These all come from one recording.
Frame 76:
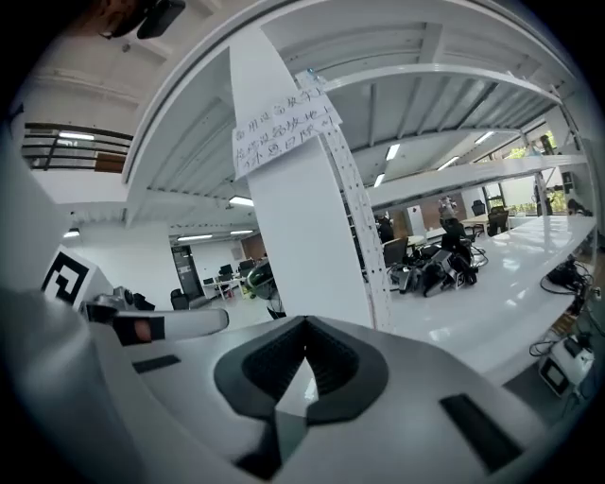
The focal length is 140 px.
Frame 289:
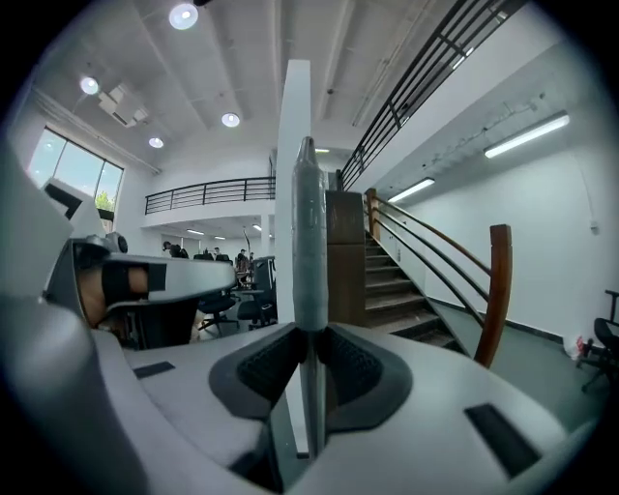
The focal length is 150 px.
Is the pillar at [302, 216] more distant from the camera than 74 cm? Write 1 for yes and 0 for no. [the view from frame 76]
0
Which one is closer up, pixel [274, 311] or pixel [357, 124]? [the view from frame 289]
pixel [274, 311]
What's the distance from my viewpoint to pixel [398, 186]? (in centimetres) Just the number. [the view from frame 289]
262.8
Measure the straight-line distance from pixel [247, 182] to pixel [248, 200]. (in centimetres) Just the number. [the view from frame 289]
63.9
